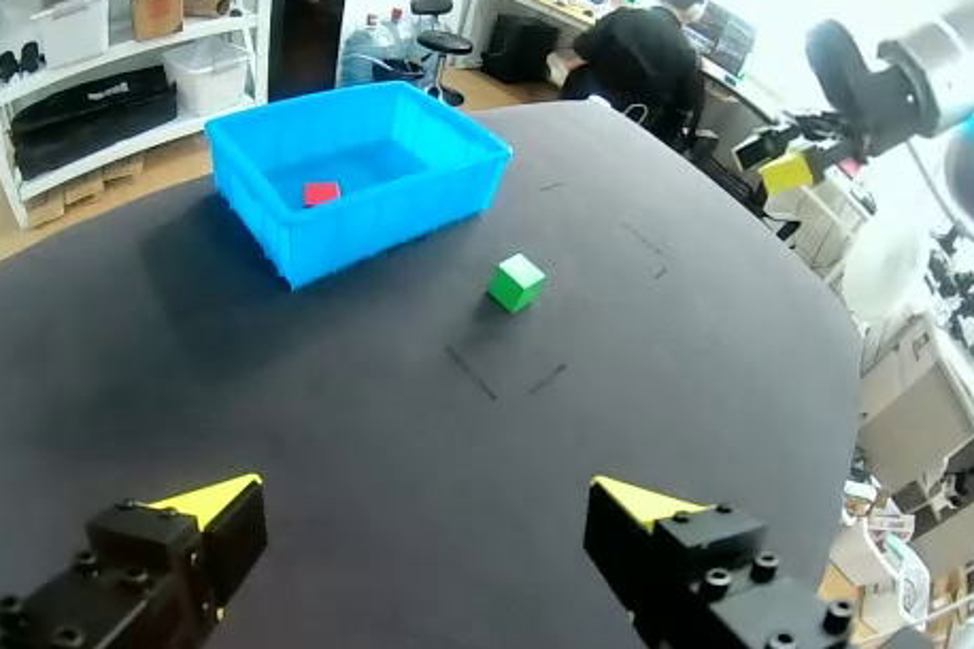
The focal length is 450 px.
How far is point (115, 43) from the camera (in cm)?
105.6
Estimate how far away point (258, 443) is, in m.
0.246
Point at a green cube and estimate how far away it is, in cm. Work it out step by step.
Position in the image: (515, 284)
Edges: (497, 301), (534, 264)
Size in the image = sqrt((534 - 497)^2 + (301 - 264)^2) = 52 px
Actual size: about 4.2 cm
Distance = focal length * actual size / size in the image = 450 * 4.2 / 52 = 36.3 cm
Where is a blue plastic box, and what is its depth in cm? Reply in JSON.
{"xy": [396, 160], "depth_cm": 45.4}
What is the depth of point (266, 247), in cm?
32.7
